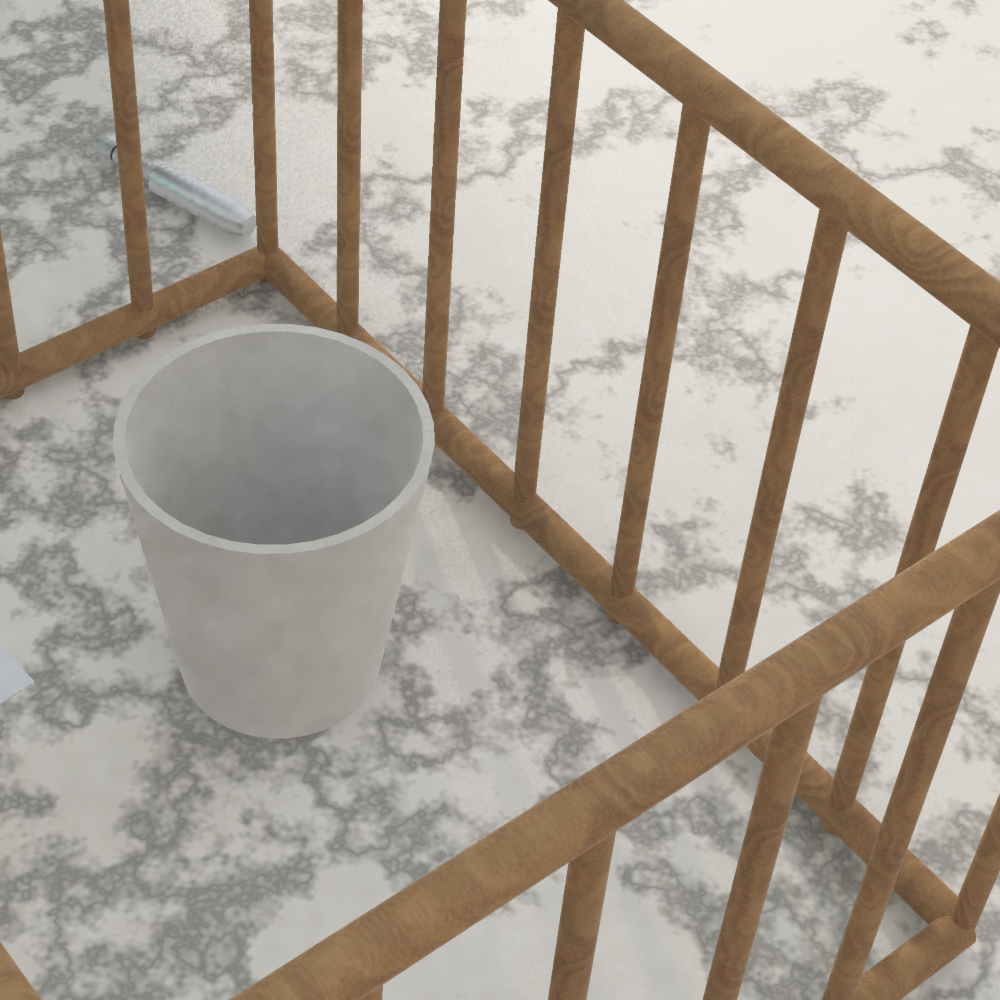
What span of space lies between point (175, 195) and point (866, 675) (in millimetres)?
328

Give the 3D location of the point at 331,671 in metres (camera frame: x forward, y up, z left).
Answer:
(0.580, -0.047, 0.046)

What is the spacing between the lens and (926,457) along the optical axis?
0.693 meters

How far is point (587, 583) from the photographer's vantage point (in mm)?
636

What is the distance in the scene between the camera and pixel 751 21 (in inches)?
33.55

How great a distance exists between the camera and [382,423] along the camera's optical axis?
58.3cm

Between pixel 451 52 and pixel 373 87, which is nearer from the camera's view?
pixel 451 52

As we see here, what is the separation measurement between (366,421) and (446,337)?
0.074 m

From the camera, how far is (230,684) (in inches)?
22.89

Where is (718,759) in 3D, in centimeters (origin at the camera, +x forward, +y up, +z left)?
(36.8, -4.5, -3.8)

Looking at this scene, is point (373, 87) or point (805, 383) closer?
point (805, 383)

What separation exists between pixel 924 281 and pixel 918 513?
0.211 feet

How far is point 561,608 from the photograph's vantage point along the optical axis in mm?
641

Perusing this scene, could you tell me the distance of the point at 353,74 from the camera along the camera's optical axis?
24.53 inches

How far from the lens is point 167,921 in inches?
22.10

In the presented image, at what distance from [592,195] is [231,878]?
311mm

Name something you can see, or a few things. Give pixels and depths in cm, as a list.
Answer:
- plug (190,193): 74.4 cm

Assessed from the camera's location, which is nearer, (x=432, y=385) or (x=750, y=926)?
(x=750, y=926)
